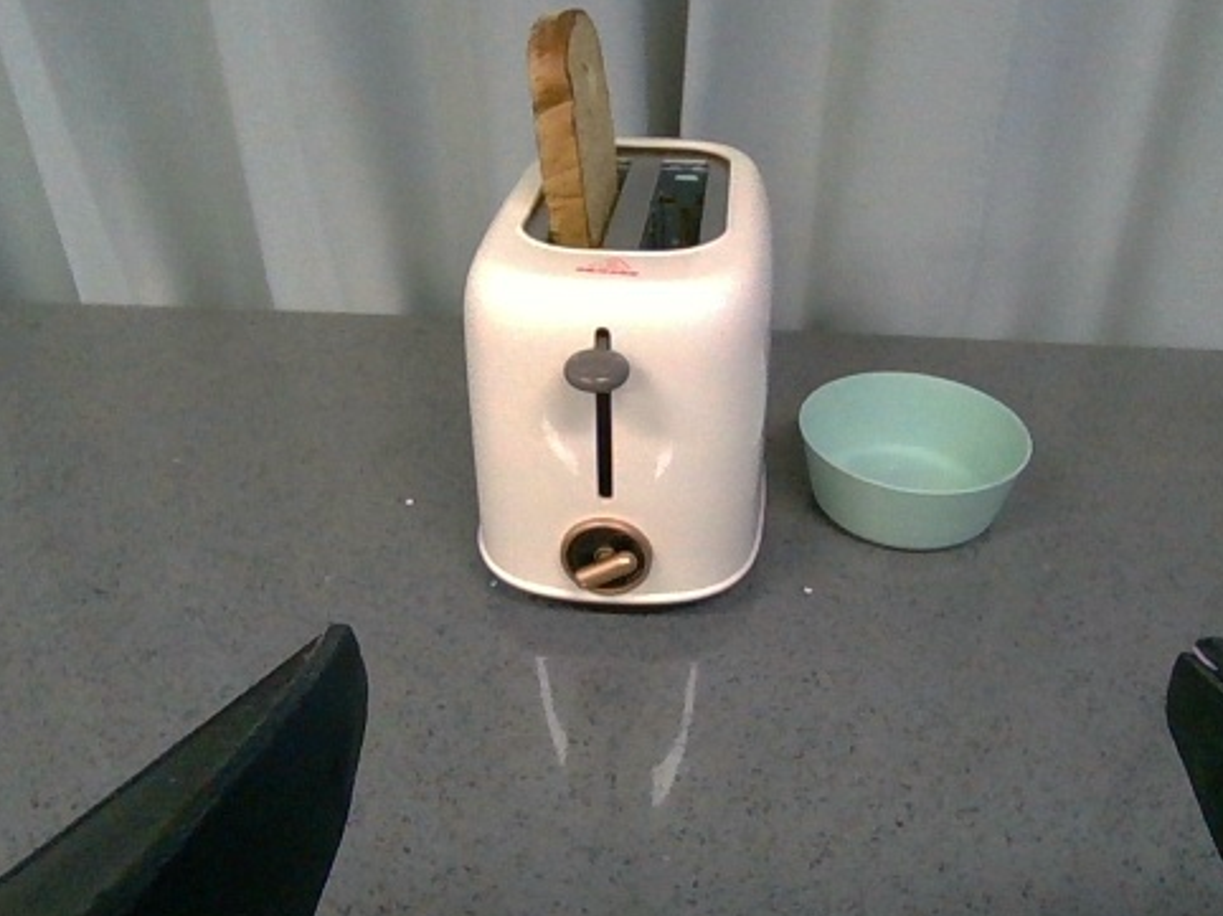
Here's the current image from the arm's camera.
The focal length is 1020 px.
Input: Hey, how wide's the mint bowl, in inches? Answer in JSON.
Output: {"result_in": 4.5}
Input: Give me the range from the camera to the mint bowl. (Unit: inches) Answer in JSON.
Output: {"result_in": 23.0}
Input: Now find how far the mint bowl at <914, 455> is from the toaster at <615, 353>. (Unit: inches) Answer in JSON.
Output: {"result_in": 10.5}
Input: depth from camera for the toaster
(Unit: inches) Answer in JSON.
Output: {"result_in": 14.8}
